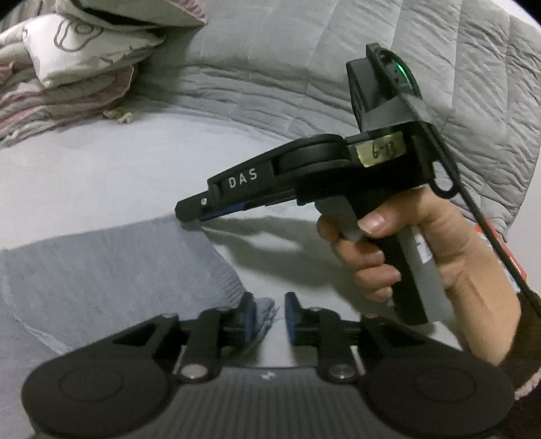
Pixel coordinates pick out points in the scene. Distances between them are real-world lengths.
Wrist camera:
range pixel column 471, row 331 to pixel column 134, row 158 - 427 mm
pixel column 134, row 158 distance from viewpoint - 314 mm
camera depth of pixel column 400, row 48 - 346 mm
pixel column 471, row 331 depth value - 131 mm
